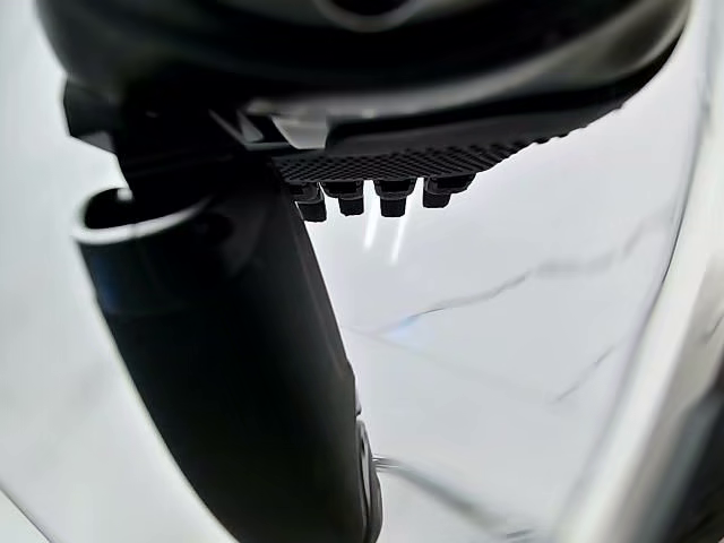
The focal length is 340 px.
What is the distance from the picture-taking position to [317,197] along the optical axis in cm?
12.3

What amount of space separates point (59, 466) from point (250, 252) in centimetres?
95.8

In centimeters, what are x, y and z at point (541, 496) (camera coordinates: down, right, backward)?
(28.4, 22.4, -43.8)

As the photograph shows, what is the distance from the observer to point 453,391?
484 millimetres

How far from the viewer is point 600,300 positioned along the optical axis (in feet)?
1.413

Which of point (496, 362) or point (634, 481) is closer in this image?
point (634, 481)

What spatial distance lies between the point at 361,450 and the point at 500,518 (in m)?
0.499

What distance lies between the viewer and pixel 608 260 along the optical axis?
43.1cm

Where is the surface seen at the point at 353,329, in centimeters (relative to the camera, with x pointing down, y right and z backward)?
(8.4, -2.4, -54.1)

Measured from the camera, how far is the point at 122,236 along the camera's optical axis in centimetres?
4.5

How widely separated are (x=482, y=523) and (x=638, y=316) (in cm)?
34.0

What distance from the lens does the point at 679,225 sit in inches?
16.00

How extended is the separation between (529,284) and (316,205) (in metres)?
0.411

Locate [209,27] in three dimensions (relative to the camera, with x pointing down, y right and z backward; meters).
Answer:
(-0.030, -0.019, -0.041)

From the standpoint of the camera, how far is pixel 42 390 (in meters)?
0.688

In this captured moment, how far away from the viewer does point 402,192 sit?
0.125 metres

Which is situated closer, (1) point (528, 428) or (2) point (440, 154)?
(2) point (440, 154)

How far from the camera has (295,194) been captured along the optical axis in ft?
0.367

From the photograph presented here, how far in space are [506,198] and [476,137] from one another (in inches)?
18.14

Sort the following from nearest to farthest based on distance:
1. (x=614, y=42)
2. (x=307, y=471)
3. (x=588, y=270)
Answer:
1. (x=614, y=42)
2. (x=307, y=471)
3. (x=588, y=270)

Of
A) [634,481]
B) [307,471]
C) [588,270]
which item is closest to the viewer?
[307,471]
